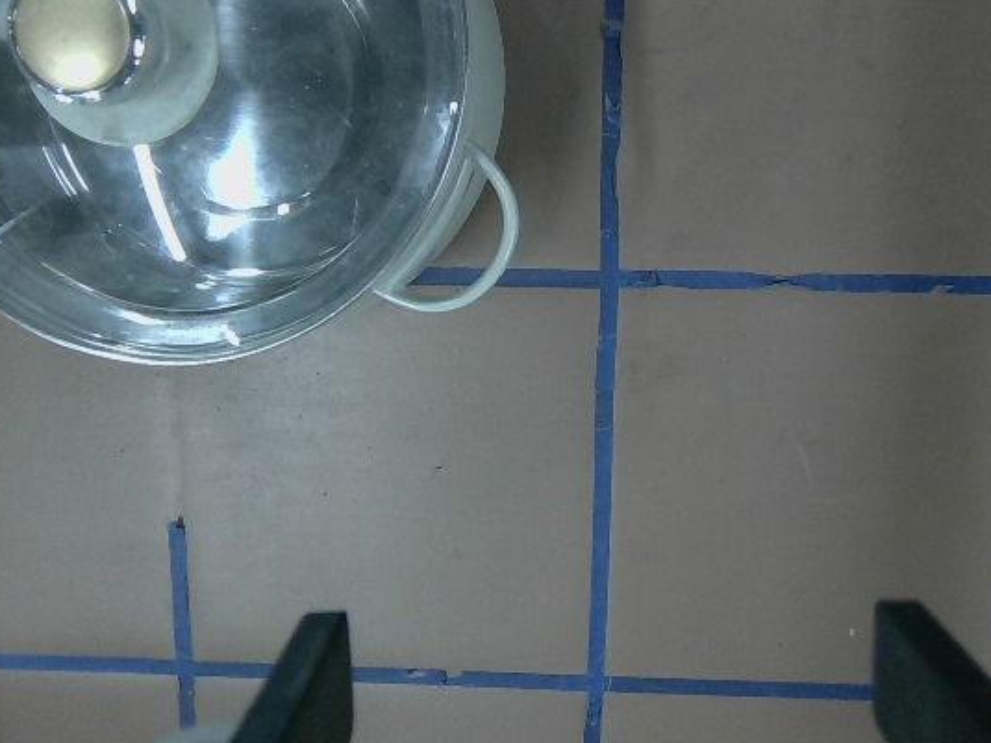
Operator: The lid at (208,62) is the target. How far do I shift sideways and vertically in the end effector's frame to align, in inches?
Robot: 5.0 inches left, 5.0 inches up
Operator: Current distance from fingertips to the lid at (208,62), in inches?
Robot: 9.2 inches
